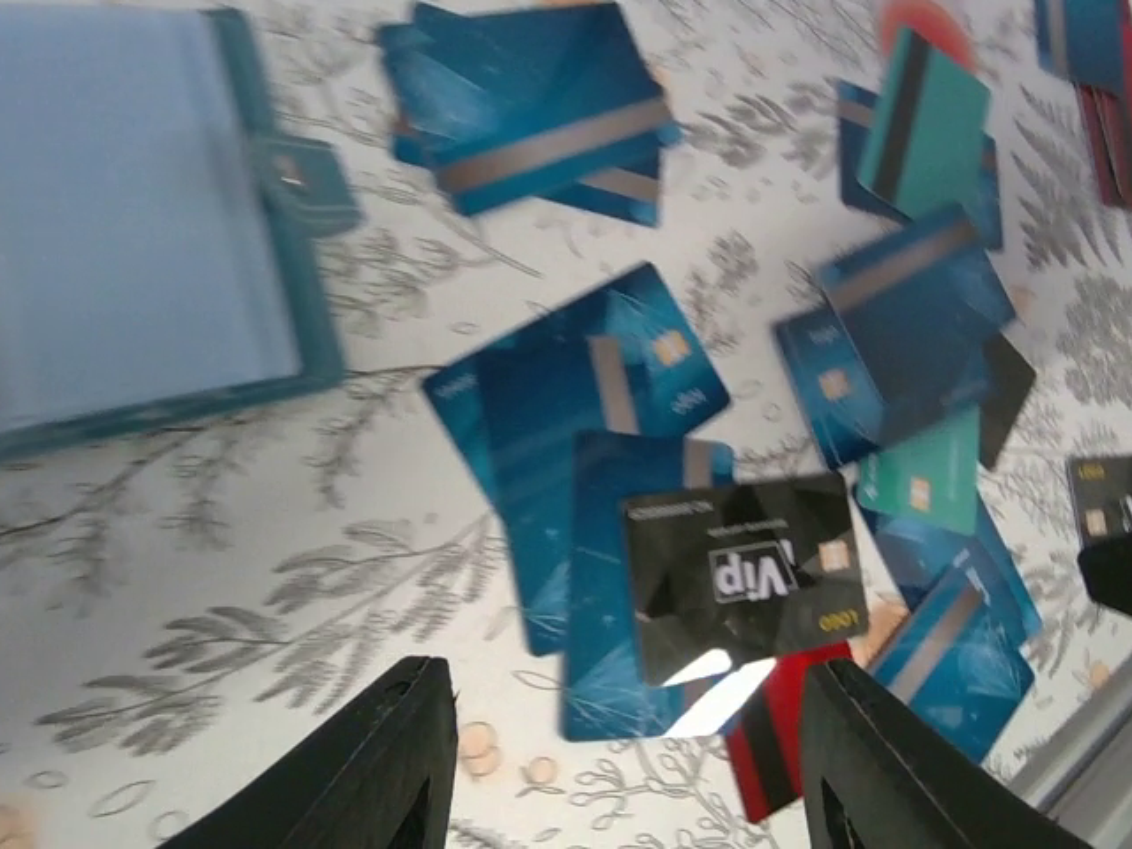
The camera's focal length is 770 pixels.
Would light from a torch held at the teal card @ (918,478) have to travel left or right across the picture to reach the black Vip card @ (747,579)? Left
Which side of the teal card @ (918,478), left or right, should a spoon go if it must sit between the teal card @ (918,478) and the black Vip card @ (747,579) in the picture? Left
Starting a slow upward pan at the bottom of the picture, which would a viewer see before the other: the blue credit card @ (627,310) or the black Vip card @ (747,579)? The black Vip card
